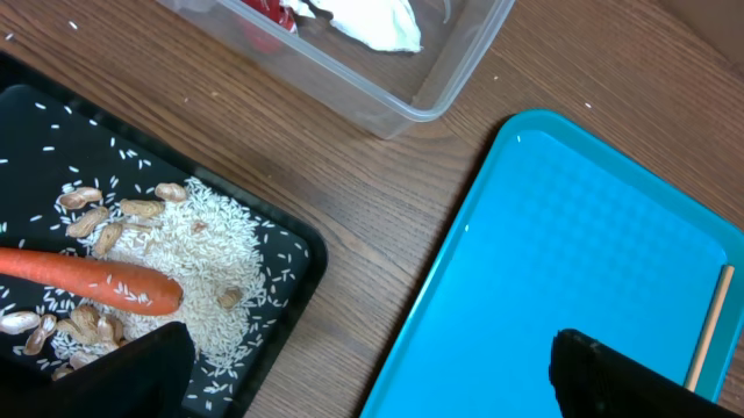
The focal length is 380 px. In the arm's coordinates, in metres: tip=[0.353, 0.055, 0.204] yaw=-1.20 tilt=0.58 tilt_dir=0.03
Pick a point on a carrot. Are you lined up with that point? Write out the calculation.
Carrot: pixel (76, 274)
Spot straight below the gripper: (315, 276)
Offset right in the picture ≈ -0.160 m
Offset up in the picture ≈ 0.003 m
Picture right, in the arm's axes = (cos(yaw), sin(yaw)) = (cos(-1.20), sin(-1.20)) = (0.362, -0.932)
Picture up, in the arm's axes = (-sin(yaw), cos(yaw)) = (0.932, 0.362)
Move = offset right × picture right + offset up × picture up = -0.160 × (0.362, -0.932) + 0.003 × (0.932, 0.362) = (-0.055, 0.150) m
Goal = tip + move = (0.353, 0.055) + (-0.055, 0.150) = (0.298, 0.205) m
Distance to move = √((-0.055)² + 0.150²) = 0.160 m
Lined up (within 0.02 m)? 0.160 ≥ 0.02, so no
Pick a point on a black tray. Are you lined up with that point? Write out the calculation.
Black tray: pixel (35, 168)
Spot straight below the gripper: (315, 276)
Offset right in the picture ≈ -0.199 m
Offset up in the picture ≈ 0.076 m
Picture right, in the arm's axes = (cos(yaw), sin(yaw)) = (cos(-1.20), sin(-1.20)) = (0.362, -0.932)
Picture up, in the arm's axes = (-sin(yaw), cos(yaw)) = (0.932, 0.362)
Move = offset right × picture right + offset up × picture up = -0.199 × (0.362, -0.932) + 0.076 × (0.932, 0.362) = (-0.001, 0.213) m
Goal = tip + move = (0.353, 0.055) + (-0.001, 0.213) = (0.352, 0.268) m
Distance to move = √((-0.001)² + 0.213²) = 0.213 m
Lined up (within 0.02 m)? 0.213 ≥ 0.02, so no
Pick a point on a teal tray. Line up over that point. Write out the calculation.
Teal tray: pixel (585, 250)
Spot straight below the gripper: (315, 276)
Offset right in the picture ≈ 0.249 m
Offset up in the picture ≈ 0.020 m
Picture right, in the arm's axes = (cos(yaw), sin(yaw)) = (cos(-1.20), sin(-1.20)) = (0.362, -0.932)
Picture up, in the arm's axes = (-sin(yaw), cos(yaw)) = (0.932, 0.362)
Move = offset right × picture right + offset up × picture up = 0.249 × (0.362, -0.932) + 0.020 × (0.932, 0.362) = (0.109, -0.225) m
Goal = tip + move = (0.353, 0.055) + (0.109, -0.225) = (0.462, -0.170) m
Distance to move = √(0.109² + (-0.225)²) = 0.250 m
Lined up before moving (within 0.02 m)? 0.250 ≥ 0.02, so no
